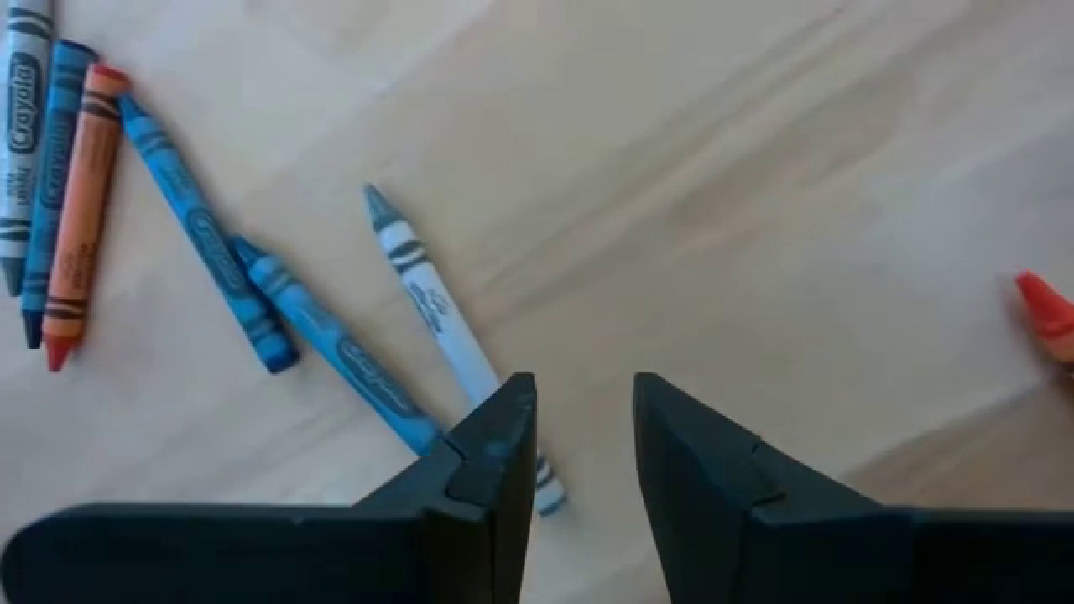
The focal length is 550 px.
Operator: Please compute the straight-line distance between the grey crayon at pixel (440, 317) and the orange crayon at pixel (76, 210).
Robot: Best guess: 0.115 metres.
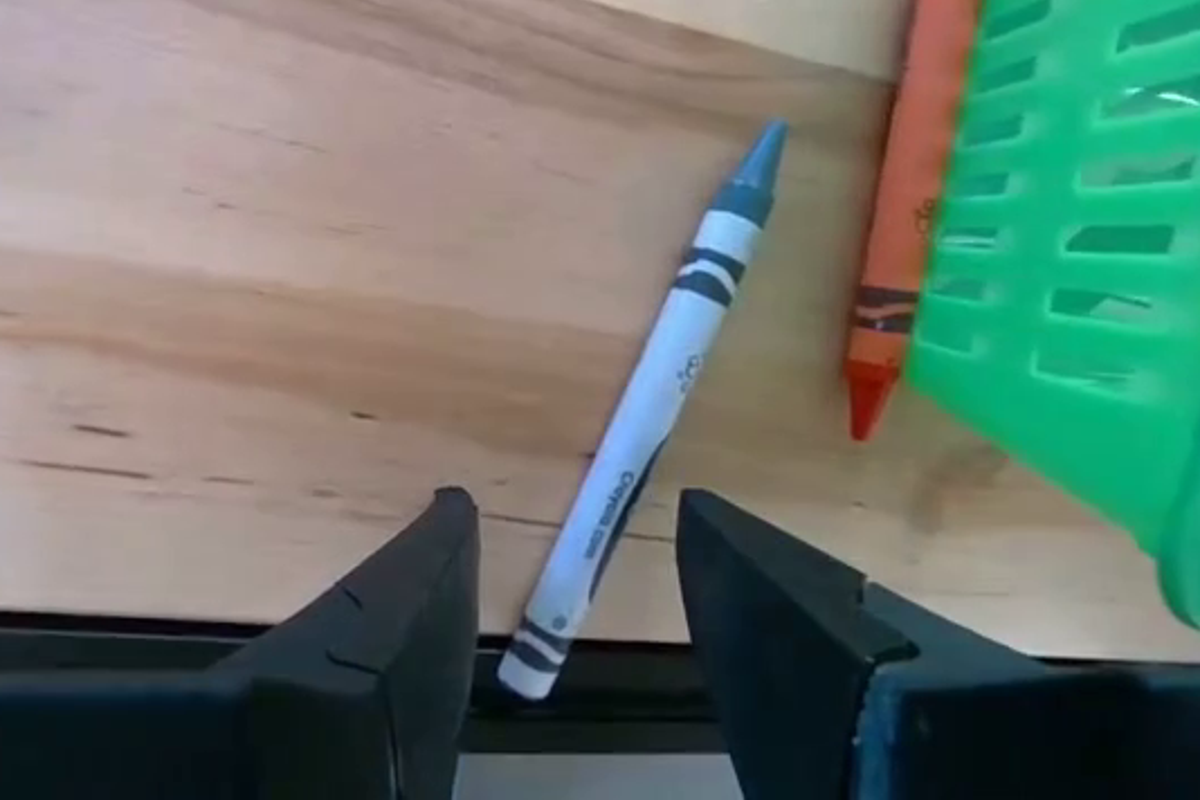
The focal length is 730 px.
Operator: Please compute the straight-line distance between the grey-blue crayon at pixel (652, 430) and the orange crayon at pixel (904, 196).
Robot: Best guess: 0.050 metres.
